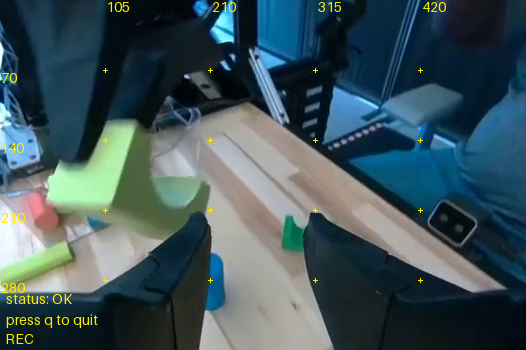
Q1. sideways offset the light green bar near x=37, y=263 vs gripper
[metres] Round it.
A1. left: 0.23 meters

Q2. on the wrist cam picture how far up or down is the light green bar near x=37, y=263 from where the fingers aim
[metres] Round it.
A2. down: 0.17 meters

